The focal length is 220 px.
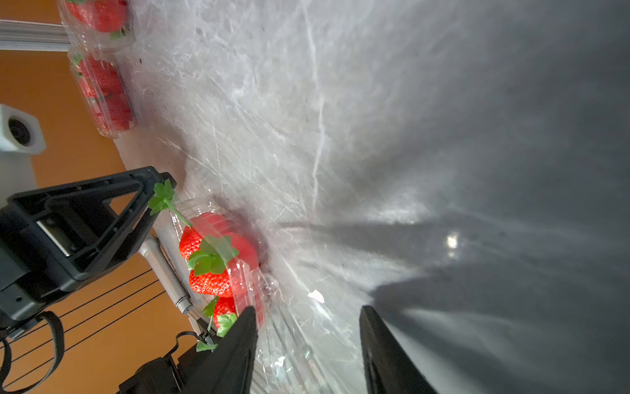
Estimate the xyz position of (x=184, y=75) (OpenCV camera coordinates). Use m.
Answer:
(-0.089, -0.078, 0.158)

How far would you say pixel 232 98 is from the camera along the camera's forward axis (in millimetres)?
125

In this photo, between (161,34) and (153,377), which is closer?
(161,34)

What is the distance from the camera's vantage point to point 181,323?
2.171ft

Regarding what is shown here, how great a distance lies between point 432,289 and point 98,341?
0.81 meters

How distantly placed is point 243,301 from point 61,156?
2.392ft

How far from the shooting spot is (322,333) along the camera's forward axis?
13.8 centimetres

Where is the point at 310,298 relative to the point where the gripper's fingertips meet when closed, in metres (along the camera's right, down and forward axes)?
(0.001, 0.009, 0.040)

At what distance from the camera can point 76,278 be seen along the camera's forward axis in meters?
0.15

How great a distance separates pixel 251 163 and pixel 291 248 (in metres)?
0.05

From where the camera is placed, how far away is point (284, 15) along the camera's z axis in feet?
0.27

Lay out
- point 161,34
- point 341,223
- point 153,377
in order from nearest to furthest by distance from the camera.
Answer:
point 341,223
point 161,34
point 153,377

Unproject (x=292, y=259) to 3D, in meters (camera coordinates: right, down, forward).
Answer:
(-0.010, 0.038, 0.135)

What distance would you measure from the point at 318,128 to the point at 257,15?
5.1 centimetres

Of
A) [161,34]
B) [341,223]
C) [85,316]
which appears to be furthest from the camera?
[85,316]

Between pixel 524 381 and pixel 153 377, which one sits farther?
pixel 153 377

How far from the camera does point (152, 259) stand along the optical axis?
0.54m

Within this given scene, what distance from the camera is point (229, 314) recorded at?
15.5 centimetres

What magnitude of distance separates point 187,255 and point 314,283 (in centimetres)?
10.1

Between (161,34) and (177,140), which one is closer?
(161,34)

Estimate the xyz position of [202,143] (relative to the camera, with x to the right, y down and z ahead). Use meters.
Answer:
(-0.084, -0.036, 0.174)

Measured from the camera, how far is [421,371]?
0.09 metres

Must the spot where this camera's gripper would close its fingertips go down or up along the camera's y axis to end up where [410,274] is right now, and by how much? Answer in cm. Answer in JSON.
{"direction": "up", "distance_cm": 2.3}

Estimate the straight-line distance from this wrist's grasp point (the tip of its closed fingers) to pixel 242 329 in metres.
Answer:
0.03

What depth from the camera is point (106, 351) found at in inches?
22.07

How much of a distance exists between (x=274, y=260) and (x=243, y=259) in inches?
0.98

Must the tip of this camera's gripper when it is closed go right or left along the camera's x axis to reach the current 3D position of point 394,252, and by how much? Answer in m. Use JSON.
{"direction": "right", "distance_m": 0.031}
